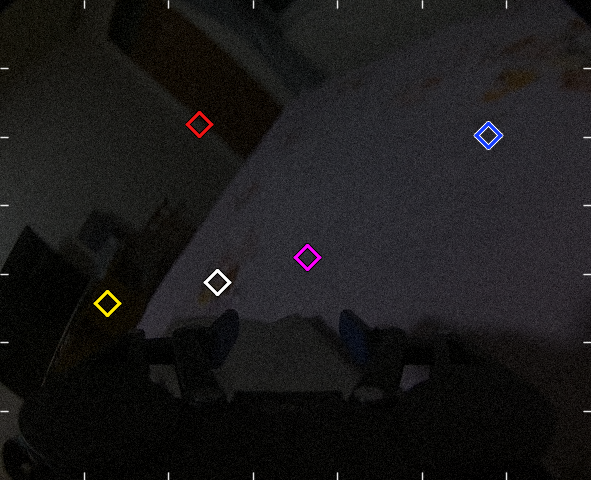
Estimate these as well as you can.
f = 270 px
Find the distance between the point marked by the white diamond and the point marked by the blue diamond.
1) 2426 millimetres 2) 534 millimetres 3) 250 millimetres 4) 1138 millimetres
2
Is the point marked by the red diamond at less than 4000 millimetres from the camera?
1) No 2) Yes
2
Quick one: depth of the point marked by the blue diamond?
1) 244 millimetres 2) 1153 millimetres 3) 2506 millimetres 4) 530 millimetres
1
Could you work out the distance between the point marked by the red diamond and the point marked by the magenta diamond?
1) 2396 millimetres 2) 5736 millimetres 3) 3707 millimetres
1
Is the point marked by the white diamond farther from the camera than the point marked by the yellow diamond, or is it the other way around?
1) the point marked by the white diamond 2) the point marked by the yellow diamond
2
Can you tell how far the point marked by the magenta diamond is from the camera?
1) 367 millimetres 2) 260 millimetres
1
